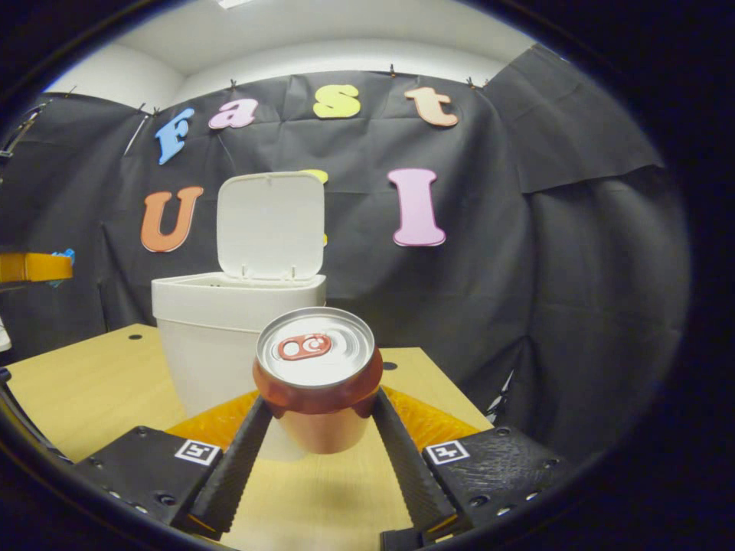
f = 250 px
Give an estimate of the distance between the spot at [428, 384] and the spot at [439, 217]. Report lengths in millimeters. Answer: 560 mm.
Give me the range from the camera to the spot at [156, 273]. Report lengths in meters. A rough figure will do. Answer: 0.70 m.
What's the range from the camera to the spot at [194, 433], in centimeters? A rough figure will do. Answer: 6 cm.
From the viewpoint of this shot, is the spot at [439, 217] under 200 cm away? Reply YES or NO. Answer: YES.
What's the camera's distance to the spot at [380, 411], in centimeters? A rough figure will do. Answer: 11 cm.
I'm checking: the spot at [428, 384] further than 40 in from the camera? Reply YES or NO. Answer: NO.
